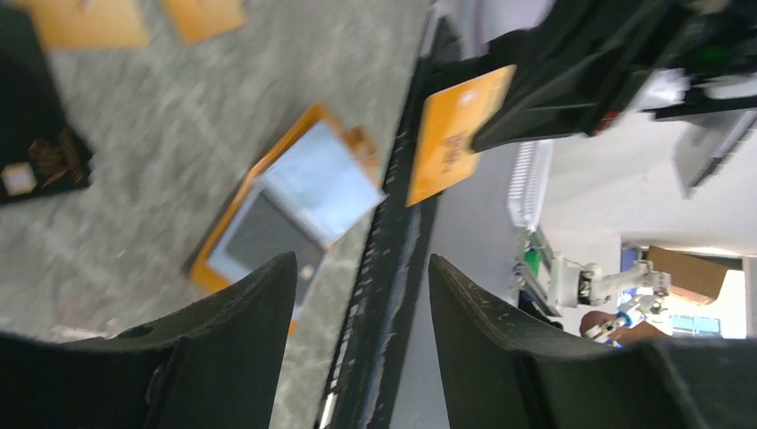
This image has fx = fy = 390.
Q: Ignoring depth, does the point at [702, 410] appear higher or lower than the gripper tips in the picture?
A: lower
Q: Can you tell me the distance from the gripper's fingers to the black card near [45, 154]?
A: 16 cm
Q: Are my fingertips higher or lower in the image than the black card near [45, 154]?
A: lower
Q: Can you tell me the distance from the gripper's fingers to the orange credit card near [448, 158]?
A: 11 cm
